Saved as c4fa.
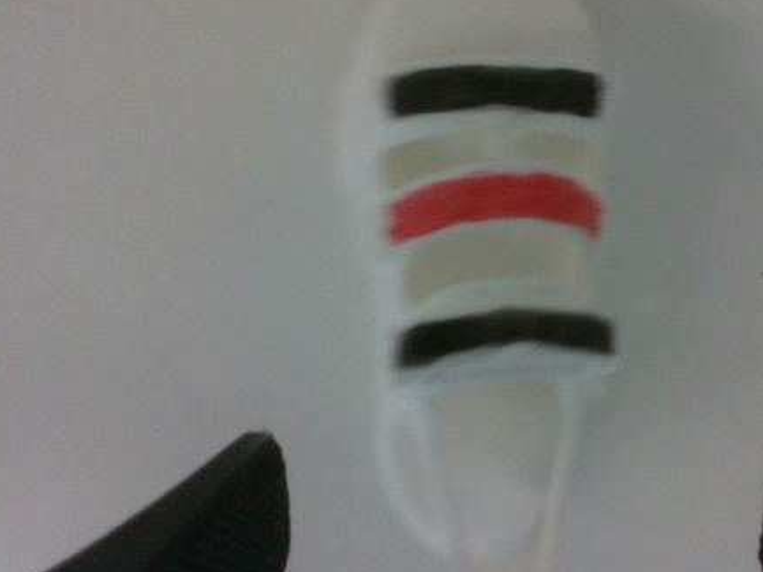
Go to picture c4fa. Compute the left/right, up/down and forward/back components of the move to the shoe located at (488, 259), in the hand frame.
Left 0.6 centimeters; up 2.5 centimeters; forward 3.5 centimeters
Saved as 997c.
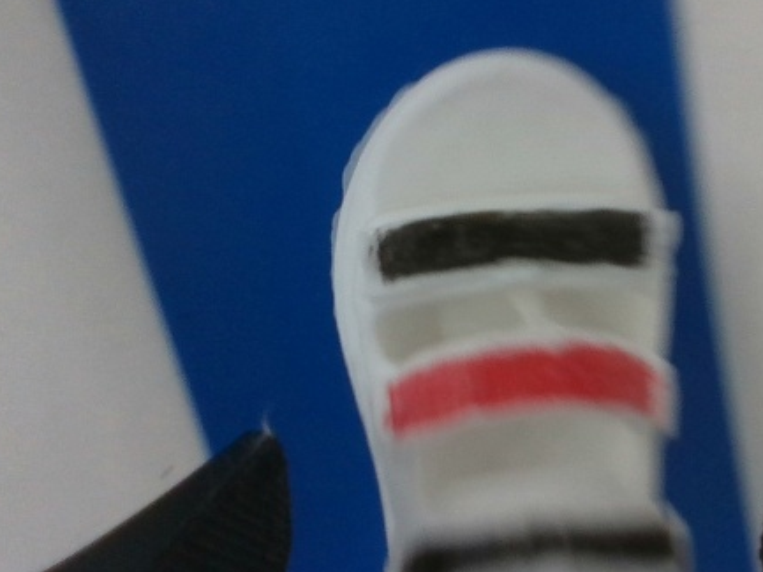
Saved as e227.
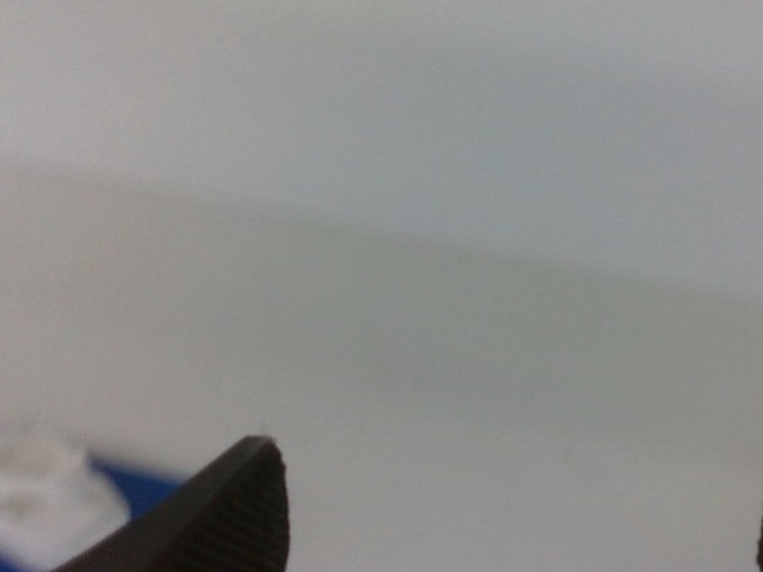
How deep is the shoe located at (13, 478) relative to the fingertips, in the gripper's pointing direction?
Approx. 22.0 centimeters
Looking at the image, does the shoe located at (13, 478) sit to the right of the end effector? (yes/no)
No
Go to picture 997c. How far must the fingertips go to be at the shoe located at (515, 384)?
Approx. 1.8 centimeters
